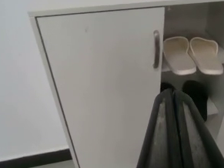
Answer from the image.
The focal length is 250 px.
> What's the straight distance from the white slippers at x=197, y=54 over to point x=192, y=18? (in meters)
approximately 0.204 meters
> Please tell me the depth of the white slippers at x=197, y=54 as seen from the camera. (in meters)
approximately 0.689 meters
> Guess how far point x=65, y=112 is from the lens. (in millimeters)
approximately 607 millimeters
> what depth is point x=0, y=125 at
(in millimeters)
approximately 985 millimeters
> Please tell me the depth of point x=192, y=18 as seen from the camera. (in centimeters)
approximately 83.8 centimeters
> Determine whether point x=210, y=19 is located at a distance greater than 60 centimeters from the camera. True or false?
true
